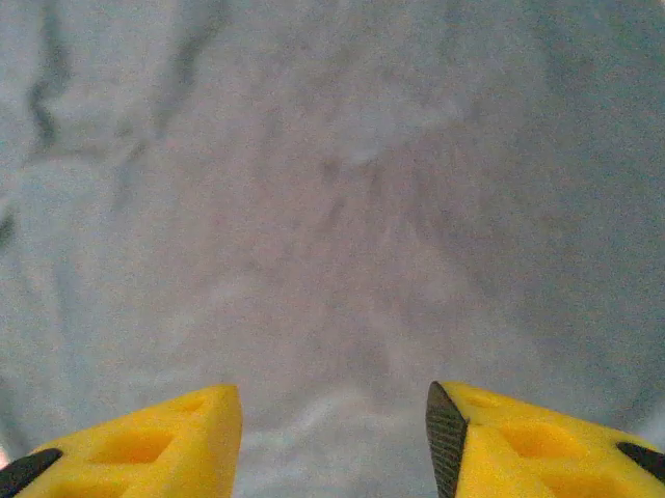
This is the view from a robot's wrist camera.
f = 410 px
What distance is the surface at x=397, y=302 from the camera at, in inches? 7.3 inches
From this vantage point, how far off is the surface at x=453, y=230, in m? 0.164 metres
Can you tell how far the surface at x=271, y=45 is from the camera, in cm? 17.9 centimetres
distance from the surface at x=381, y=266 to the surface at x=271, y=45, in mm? 109 millimetres
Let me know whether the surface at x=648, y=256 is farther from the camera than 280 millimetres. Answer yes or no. No
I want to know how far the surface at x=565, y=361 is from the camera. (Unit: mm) 158 millimetres
